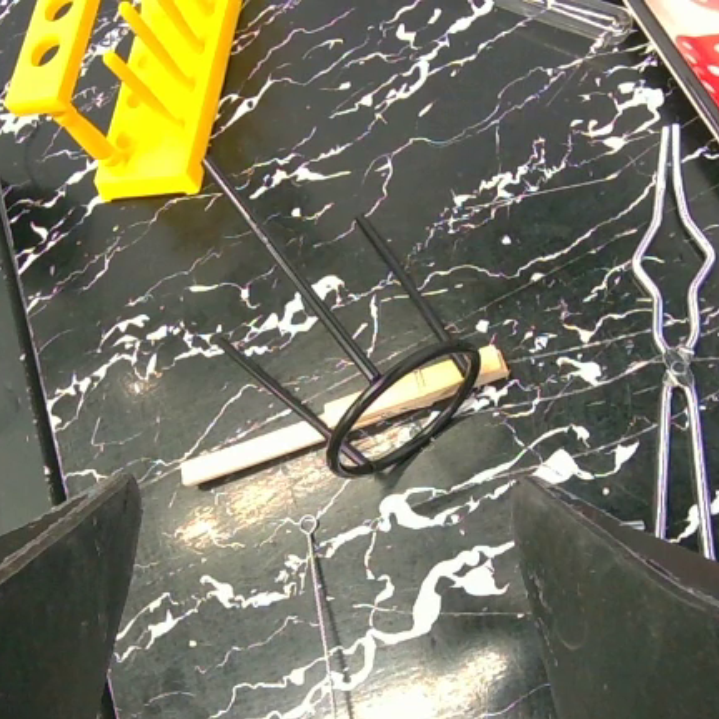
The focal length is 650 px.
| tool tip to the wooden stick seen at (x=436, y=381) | 0.172 m |
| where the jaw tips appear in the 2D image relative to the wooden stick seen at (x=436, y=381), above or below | below |
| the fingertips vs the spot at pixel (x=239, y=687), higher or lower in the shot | higher |
